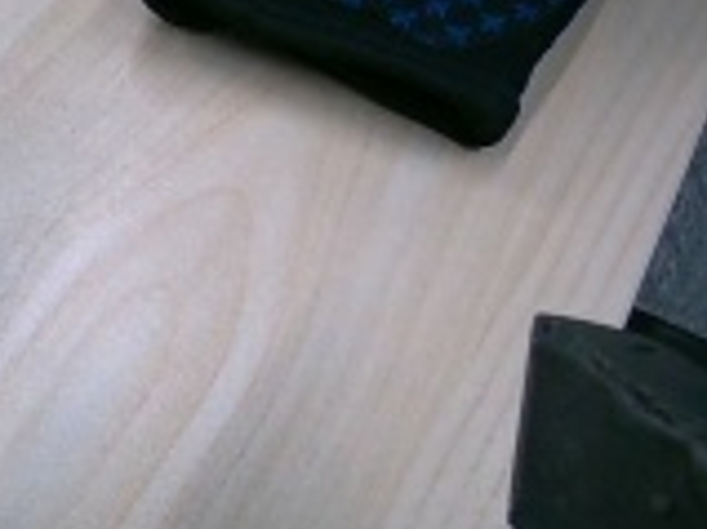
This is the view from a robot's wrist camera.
Prompt: Estimate how far the surface at [460, 504] lies from the surface at [397, 277] in the physical scene.
1. 4 centimetres
2. 2 centimetres
Response: 1

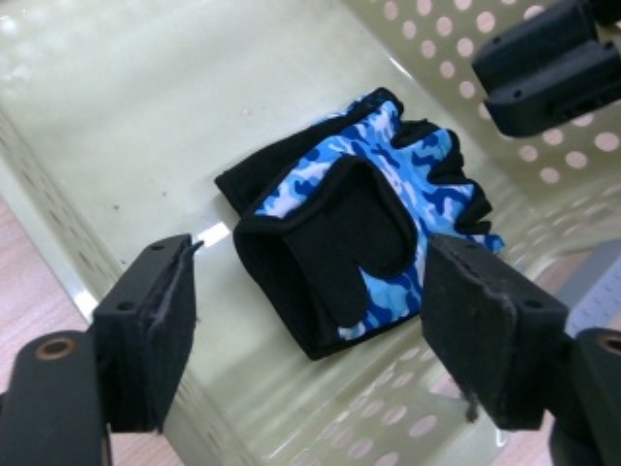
Prompt: Estimate how far the surface at [222, 127] lies from the surface at [369, 387] in the physical scene.
1. 8 centimetres
2. 2 centimetres
3. 14 centimetres
4. 4 centimetres
Response: 3

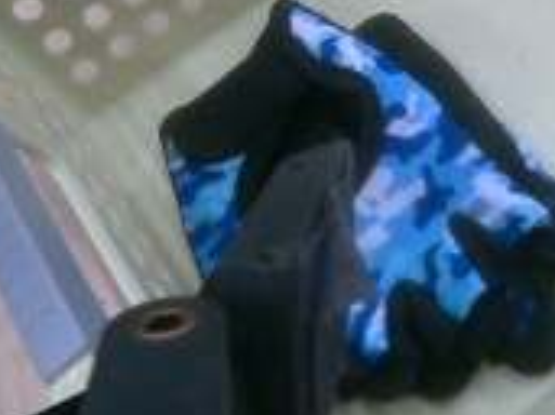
Prompt: Estimate how far the surface at [533, 205] lies from the surface at [365, 131] in the physical scene.
1. 8 centimetres
2. 5 centimetres
3. 3 centimetres
4. 2 centimetres
Response: 2

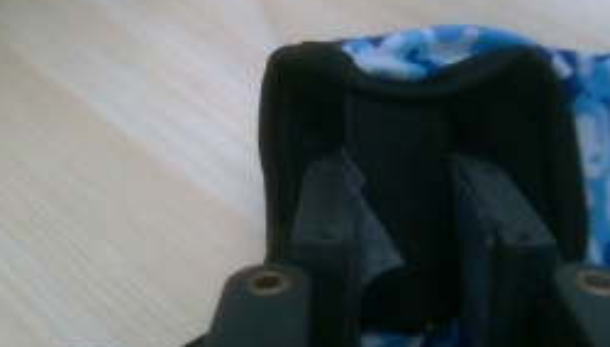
Prompt: Estimate how far the surface at [437, 133] lies from the surface at [135, 84] in the physical scene.
1. 13 centimetres
2. 58 centimetres
3. 22 centimetres
4. 35 centimetres
Response: 1

